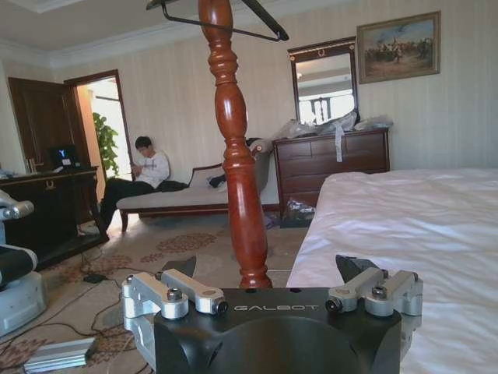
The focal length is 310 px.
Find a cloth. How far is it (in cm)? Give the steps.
Position in the image: (154, 173)
Opposite edges: (139, 162), (169, 174)
Size in the image = sqrt((169 - 139)^2 + (174 - 162)^2) = 32 px
Actual size: about 44.0 cm
Depth = focal length * actual size / size in the image = 310 * 44.0 / 32 = 426.2 cm
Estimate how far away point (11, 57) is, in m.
3.934
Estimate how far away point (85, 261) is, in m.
2.757
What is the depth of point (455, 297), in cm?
43.2
